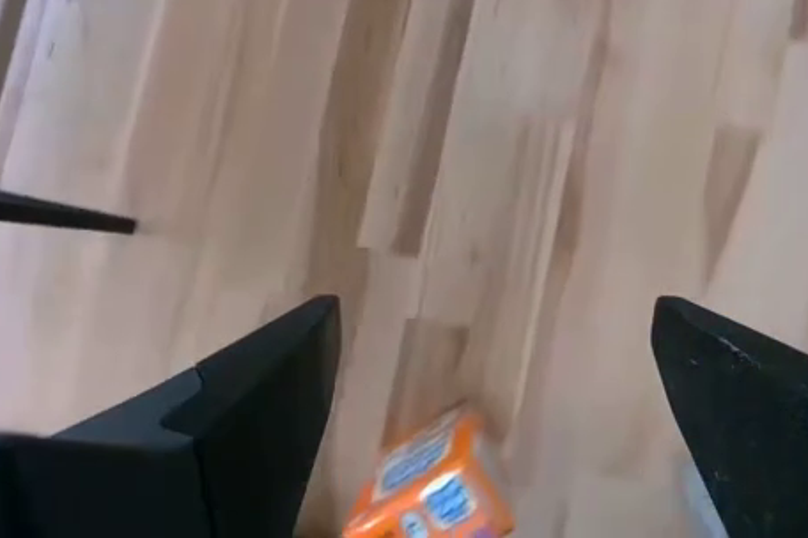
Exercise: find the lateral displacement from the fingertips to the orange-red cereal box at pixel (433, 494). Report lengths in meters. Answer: left: 0.019
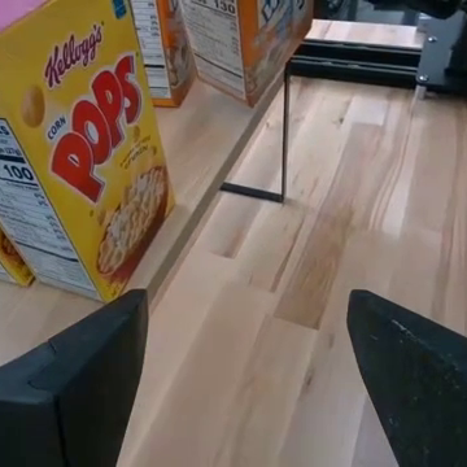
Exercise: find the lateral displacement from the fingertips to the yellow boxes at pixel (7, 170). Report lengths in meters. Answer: left: 0.078
